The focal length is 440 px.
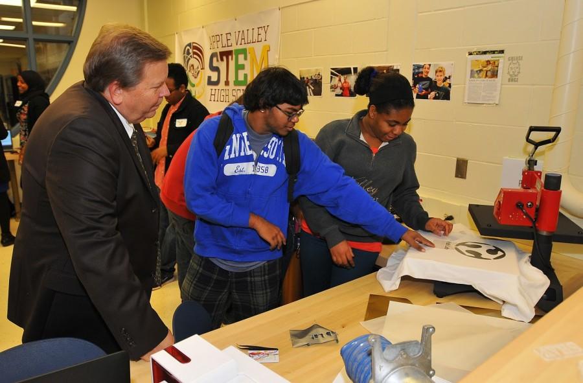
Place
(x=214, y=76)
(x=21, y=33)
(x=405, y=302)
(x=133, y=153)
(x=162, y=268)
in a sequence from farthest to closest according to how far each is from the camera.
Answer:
(x=21, y=33), (x=214, y=76), (x=162, y=268), (x=405, y=302), (x=133, y=153)

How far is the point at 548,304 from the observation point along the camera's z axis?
133 centimetres

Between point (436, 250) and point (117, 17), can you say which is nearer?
point (436, 250)

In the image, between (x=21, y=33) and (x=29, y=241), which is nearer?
(x=29, y=241)

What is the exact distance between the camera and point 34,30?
5.10 metres

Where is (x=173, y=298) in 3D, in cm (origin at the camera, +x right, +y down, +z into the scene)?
(-81, 74, 305)

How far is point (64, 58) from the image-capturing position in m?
5.25

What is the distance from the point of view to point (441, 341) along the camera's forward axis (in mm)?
1098

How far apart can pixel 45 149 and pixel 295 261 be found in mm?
1473

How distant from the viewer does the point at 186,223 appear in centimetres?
229

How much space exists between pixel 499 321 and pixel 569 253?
111 cm

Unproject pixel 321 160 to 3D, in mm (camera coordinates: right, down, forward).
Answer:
(113, -117, 1663)

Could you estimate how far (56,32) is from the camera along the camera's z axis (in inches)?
206

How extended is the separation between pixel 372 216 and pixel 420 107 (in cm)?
113

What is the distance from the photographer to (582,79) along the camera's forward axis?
191 centimetres

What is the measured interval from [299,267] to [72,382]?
1.77 meters

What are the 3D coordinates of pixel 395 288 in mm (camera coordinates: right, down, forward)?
(344, 322, 1467)

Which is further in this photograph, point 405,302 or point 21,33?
point 21,33

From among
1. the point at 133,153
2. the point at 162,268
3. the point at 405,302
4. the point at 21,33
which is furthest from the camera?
the point at 21,33

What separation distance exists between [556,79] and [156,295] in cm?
269

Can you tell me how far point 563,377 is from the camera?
660mm

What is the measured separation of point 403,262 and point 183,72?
2.43m

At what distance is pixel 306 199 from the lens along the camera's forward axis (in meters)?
1.80
